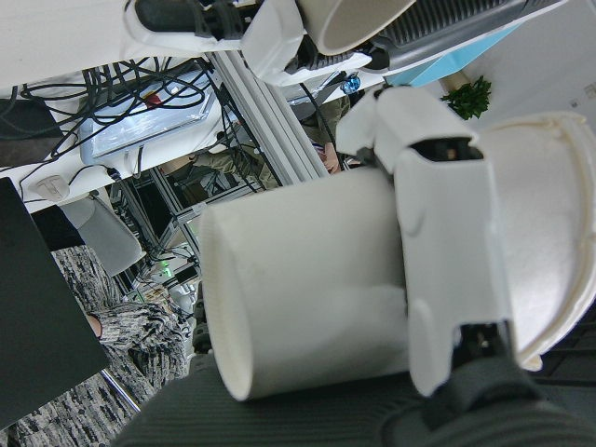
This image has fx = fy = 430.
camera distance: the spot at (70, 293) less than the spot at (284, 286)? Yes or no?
No

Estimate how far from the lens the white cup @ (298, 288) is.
10.1 centimeters

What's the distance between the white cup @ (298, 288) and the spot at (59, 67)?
52.1 centimeters

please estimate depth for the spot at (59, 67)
49.6 centimeters

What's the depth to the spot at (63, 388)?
54.6 centimeters

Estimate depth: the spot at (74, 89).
67.3 centimeters

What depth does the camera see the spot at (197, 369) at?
15.0 centimeters

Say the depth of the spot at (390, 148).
10.0 centimeters

